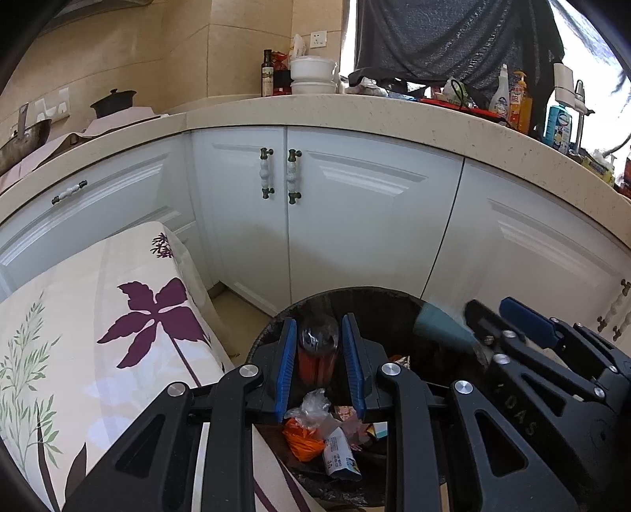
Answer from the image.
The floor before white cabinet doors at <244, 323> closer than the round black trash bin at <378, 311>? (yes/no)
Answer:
No
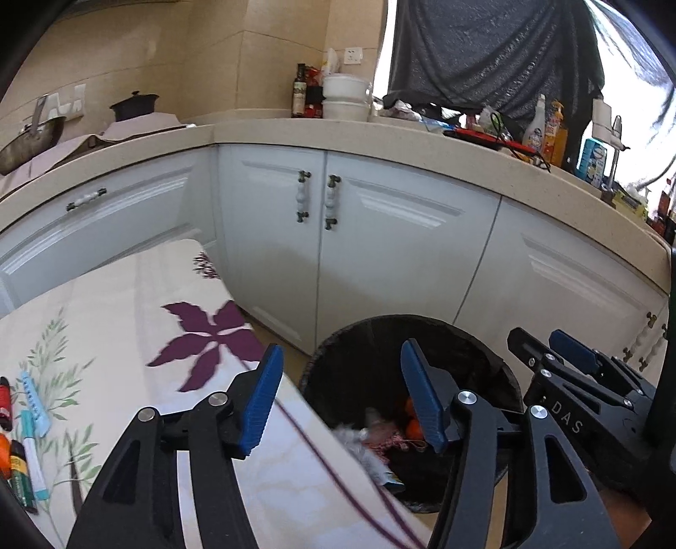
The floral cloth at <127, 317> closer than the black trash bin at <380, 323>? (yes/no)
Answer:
Yes
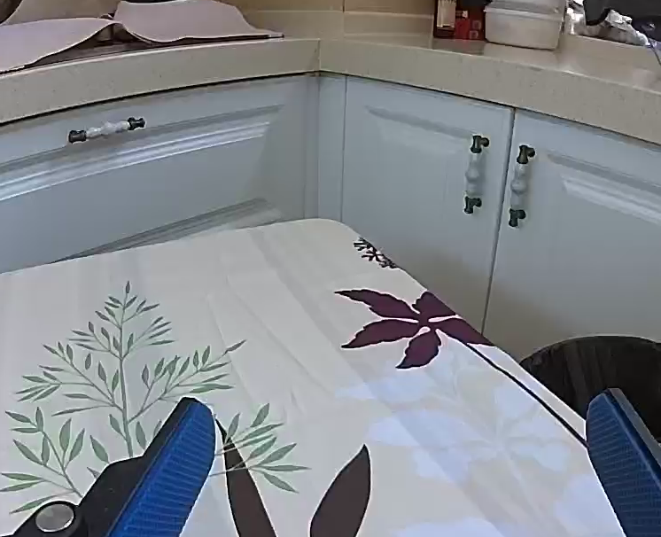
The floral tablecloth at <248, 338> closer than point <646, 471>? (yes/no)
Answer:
No
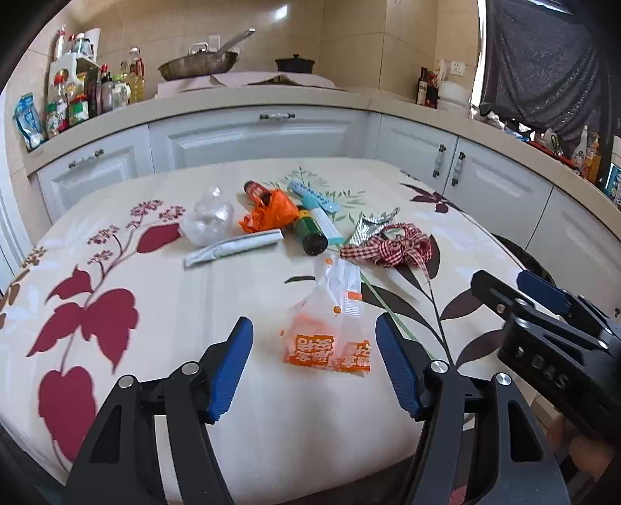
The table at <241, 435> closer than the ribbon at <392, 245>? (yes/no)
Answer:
Yes
